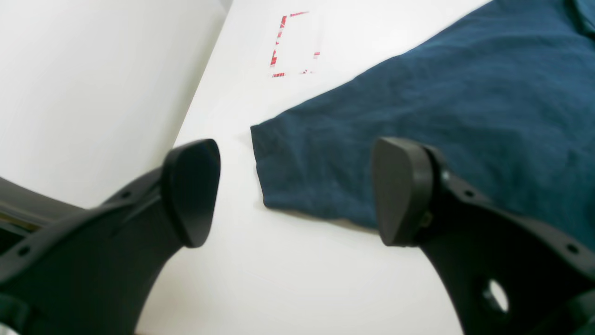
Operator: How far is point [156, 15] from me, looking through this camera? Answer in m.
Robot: 0.582 meters
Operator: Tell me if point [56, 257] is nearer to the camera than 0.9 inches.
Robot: No
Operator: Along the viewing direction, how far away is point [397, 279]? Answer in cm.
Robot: 22.6 centimeters
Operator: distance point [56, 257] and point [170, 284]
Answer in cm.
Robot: 30.6 centimeters
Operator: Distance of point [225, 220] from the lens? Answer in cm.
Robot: 32.8 centimeters
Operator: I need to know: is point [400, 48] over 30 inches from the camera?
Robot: No
